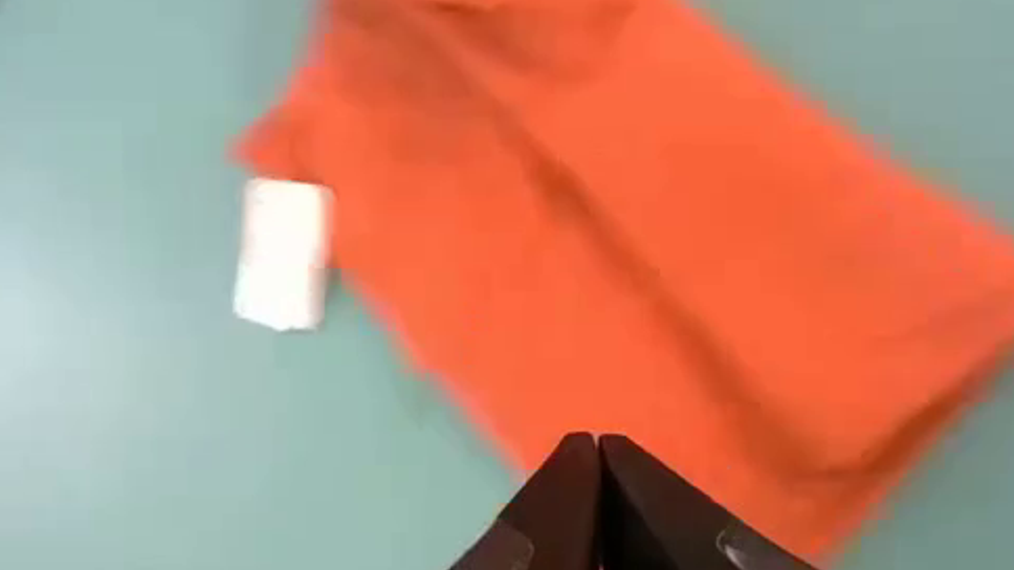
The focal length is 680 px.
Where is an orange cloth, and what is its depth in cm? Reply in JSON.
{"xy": [654, 260], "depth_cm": 20.4}
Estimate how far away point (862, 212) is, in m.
0.186
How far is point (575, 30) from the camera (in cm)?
22.6
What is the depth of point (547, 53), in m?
0.229
